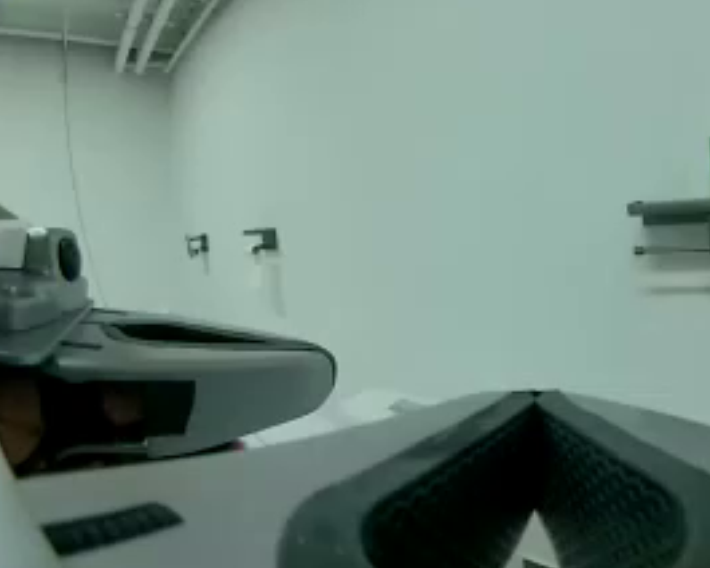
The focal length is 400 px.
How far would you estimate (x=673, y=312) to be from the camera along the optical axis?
23.48 inches

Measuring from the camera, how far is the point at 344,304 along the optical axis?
5.068ft

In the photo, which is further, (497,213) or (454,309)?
(454,309)

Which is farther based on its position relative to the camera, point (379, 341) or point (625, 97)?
point (379, 341)

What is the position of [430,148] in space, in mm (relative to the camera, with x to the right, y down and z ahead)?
(185, -359, 1045)

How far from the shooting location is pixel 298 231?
5.764 ft

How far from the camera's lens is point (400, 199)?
1.184 m

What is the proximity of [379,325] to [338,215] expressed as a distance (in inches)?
15.90

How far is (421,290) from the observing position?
3.857 ft

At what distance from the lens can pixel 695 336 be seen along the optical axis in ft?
1.870

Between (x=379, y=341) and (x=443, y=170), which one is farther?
(x=379, y=341)

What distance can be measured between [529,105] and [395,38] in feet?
1.810

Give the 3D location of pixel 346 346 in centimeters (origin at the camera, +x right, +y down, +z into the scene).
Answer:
(-3.2, 22.9, 158.4)

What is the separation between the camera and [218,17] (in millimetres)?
2552

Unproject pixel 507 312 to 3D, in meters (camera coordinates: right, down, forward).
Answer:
(0.352, 0.077, 0.932)

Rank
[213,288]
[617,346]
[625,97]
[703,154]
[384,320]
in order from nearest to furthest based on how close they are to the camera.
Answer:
[703,154] < [625,97] < [617,346] < [384,320] < [213,288]

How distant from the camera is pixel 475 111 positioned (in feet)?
2.931

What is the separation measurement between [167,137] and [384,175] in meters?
3.498

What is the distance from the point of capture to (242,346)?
0.154 metres

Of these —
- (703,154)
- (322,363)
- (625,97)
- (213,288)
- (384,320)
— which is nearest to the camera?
(322,363)

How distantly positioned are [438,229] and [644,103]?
62.5 cm

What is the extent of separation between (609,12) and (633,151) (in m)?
0.301

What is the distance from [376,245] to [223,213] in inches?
60.80
